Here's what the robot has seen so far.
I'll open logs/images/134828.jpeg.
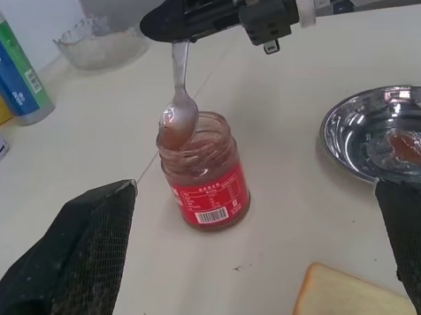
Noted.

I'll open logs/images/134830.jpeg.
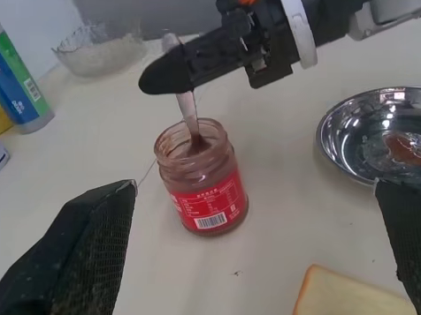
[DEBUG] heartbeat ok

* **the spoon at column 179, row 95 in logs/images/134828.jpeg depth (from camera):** 24.9 cm
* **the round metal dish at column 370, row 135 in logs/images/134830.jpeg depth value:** 31.0 cm
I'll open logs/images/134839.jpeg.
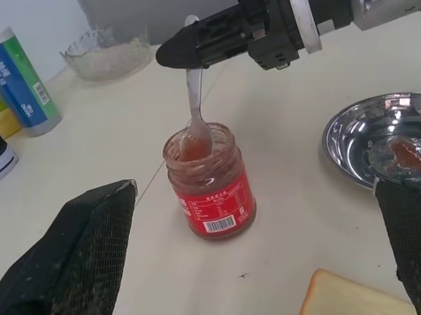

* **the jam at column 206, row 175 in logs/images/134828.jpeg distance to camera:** 23.4 cm
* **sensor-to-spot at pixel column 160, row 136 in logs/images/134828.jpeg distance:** 24.6 cm
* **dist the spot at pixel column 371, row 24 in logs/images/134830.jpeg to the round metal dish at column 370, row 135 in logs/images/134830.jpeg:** 14.3 cm
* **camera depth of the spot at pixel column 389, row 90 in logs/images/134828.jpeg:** 31.5 cm
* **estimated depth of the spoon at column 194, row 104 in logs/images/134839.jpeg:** 26.8 cm
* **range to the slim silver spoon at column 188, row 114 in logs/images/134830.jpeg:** 24.3 cm
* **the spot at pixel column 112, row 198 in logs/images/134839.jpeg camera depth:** 8.3 cm
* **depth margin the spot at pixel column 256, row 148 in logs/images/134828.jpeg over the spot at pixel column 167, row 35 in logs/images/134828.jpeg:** 10.5 cm
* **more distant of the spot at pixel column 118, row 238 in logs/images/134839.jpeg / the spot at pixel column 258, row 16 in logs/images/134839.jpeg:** the spot at pixel column 258, row 16 in logs/images/134839.jpeg
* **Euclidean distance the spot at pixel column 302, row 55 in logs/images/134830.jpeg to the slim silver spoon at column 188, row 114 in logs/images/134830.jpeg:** 8.8 cm
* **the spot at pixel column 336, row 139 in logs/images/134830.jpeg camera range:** 30.5 cm
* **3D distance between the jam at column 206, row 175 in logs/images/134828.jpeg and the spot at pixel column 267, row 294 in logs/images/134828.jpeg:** 8.6 cm
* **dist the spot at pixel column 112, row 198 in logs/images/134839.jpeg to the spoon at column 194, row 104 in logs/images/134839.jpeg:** 19.1 cm
